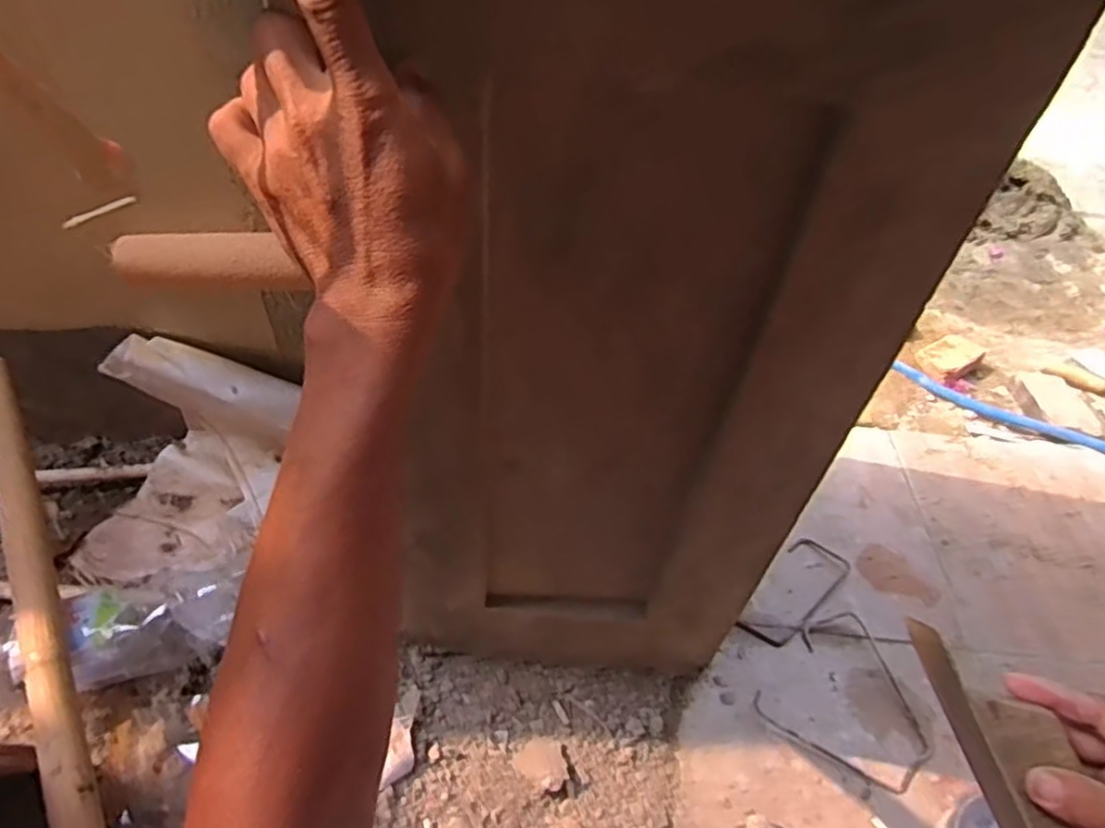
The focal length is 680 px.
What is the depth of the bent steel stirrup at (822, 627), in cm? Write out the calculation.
Endpoints: (806, 612), (902, 794)
True span ≈ 24.6 cm
Apparent span = √((902 − 806)² + (794 − 612)²) = 206 px
Depth = focal length × true span ÷ apparent span = 680 × 24.6 ÷ 206 = 81.2 cm
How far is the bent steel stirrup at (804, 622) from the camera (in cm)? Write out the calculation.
Endpoints: (822, 544), (767, 644)
True span ≈ 15.2 cm
Apparent span = √((822 − 767)² + (644 − 544)²) = 114 px
Depth = focal length × true span ÷ apparent span = 680 × 15.2 ÷ 114 = 90.7 cm
